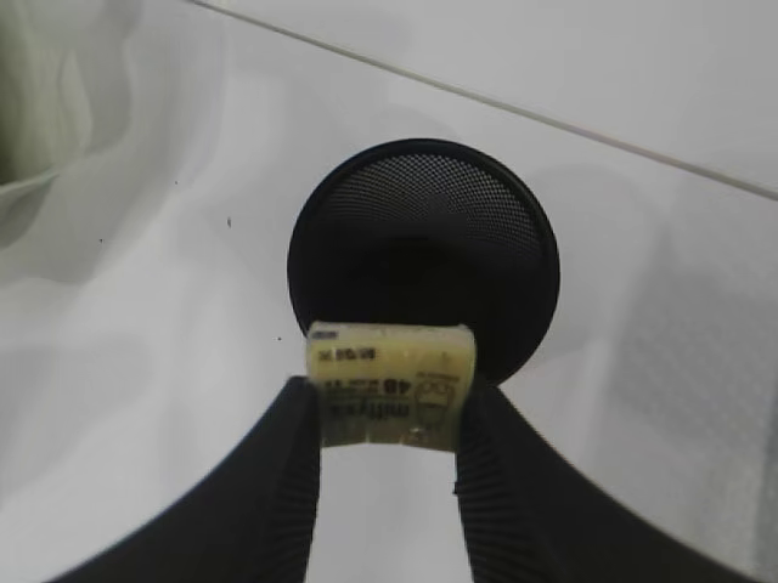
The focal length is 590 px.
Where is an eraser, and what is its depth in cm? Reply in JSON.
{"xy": [389, 383], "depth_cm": 11.2}
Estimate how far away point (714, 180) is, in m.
0.295
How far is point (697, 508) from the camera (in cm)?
25.6
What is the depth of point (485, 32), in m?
0.320
